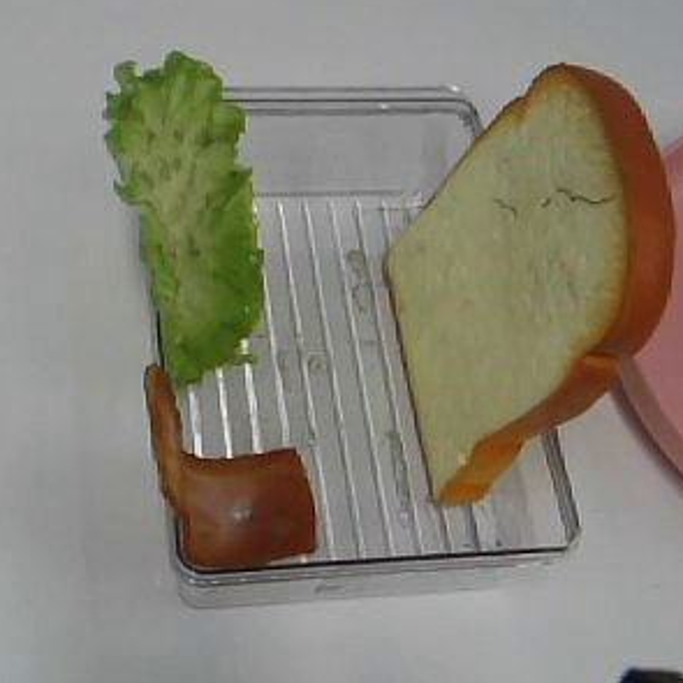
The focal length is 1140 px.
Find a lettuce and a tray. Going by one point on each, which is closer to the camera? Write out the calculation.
Lettuce: pixel (172, 123), depth ≈ 39.9 cm
Tray: pixel (348, 160), depth ≈ 46.1 cm
Comparison: 39.9 < 46.1
Answer: lettuce
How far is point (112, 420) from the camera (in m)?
0.418
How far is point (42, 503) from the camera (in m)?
0.401
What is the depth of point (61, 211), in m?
0.453
